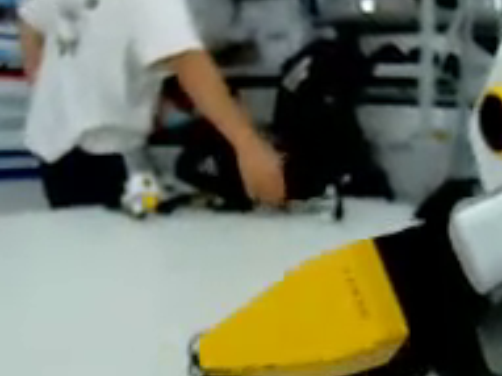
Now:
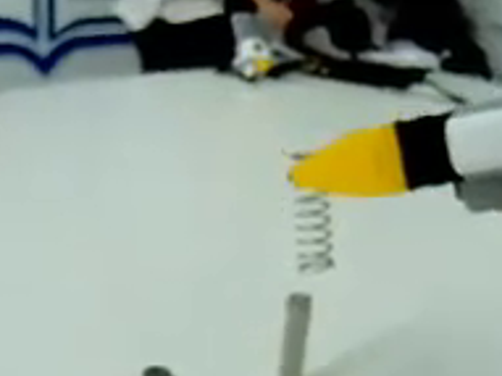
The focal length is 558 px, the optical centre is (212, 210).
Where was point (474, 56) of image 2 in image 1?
[375, 178]
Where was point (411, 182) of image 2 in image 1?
moved
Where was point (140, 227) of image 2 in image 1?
out of view
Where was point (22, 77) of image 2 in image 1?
out of view
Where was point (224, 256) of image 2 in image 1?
out of view
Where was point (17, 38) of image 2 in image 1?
out of view
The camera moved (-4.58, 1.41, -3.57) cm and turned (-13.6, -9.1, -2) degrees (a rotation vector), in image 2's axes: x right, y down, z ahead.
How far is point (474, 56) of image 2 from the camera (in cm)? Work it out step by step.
Same point in image 1: (375, 178)
Lens distortion: too large to triangulate
Depth by eye: about 216.6 cm
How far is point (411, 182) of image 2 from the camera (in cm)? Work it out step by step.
Same point in image 1: it moved, so can't triangulate
Depth by eye: about 19.6 cm
